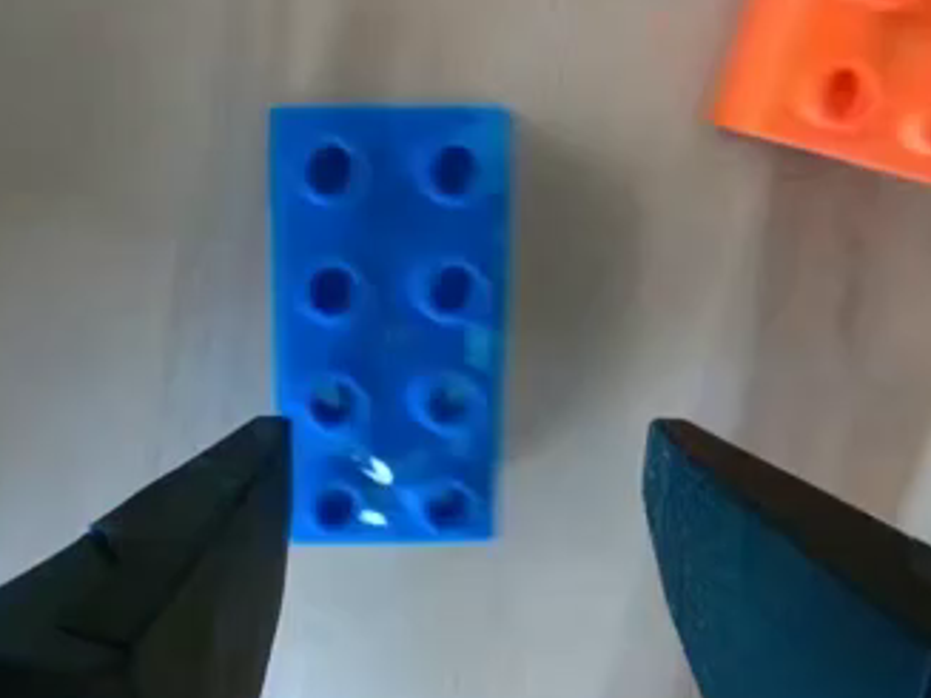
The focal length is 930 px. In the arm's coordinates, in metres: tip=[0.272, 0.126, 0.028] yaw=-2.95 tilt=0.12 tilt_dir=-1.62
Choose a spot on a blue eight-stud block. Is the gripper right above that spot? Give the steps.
Blue eight-stud block: pixel (385, 172)
Where the gripper would land: (470, 407)
Offset right in the picture ≈ -0.012 m
Offset up in the picture ≈ 0.033 m
Picture right, in the arm's axes = (cos(yaw), sin(yaw)) = (cos(-2.95), sin(-2.95)) = (-0.982, -0.190)
Picture up, in the arm's axes = (-sin(yaw), cos(yaw)) = (0.190, -0.982)
Move = offset right * picture right + offset up * picture up = -0.012 * (-0.982, -0.190) + 0.033 * (0.190, -0.982) = (0.018, -0.030) m
Target = tip + move = (0.272, 0.126) + (0.018, -0.030) = (0.290, 0.096) m
Distance to move = sqrt(0.018^2 + (-0.030)^2) = 0.035 m
Lined up (within 0.02 m)? 0.035 >= 0.02, so no
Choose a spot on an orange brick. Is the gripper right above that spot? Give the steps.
Orange brick: pixel (892, 7)
Where the gripper would land: (470, 407)
Offset right in the picture ≈ 0.053 m
Offset up in the picture ≈ 0.054 m
Picture right, in the arm's axes = (cos(yaw), sin(yaw)) = (cos(-2.95), sin(-2.95)) = (-0.982, -0.190)
Picture up, in the arm's axes = (-sin(yaw), cos(yaw)) = (0.190, -0.982)
Move = offset right * picture right + offset up * picture up = 0.053 * (-0.982, -0.190) + 0.054 * (0.190, -0.982) = (-0.042, -0.063) m
Target = tip + move = (0.272, 0.126) + (-0.042, -0.063) = (0.230, 0.063) m
Distance to move = sqrt((-0.042)^2 + (-0.063)^2) = 0.076 m
Lined up (within 0.02 m)? 0.076 >= 0.02, so no
